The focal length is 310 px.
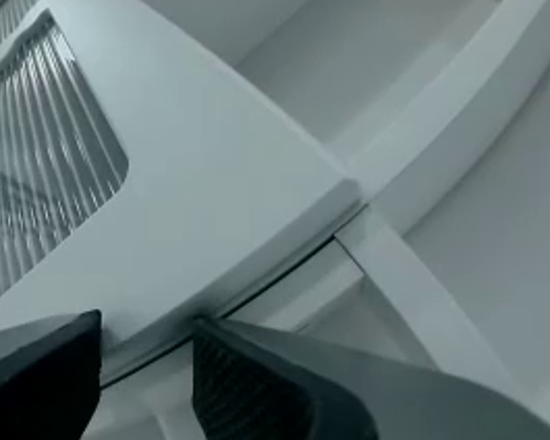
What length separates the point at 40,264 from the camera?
0.11m

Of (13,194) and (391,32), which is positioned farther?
(391,32)

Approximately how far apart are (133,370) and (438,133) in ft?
0.45

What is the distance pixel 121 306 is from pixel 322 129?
332 millimetres

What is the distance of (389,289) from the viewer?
0.335 feet

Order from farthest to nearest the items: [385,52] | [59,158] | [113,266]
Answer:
1. [385,52]
2. [59,158]
3. [113,266]

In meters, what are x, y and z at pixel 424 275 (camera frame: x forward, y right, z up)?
(0.100, 0.046, -0.017)

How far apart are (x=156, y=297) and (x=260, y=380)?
46mm

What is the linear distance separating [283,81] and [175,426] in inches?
17.07

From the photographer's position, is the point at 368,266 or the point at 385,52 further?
the point at 385,52

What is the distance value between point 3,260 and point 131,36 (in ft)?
0.45

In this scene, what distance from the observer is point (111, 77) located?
0.12m

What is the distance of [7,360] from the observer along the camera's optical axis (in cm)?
5.1

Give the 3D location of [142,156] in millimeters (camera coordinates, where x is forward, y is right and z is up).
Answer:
(112, -50, 24)

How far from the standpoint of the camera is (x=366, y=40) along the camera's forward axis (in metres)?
0.39

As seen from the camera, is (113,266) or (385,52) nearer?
(113,266)

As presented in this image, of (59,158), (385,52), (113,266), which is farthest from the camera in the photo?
(385,52)

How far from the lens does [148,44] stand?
12.2 cm

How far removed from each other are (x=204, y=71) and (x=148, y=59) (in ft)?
0.10

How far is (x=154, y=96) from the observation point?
11.6 centimetres

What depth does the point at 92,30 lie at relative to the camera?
0.14m

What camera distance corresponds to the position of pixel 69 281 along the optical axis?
0.346ft

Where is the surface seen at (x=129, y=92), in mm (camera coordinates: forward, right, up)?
(118, -61, 56)
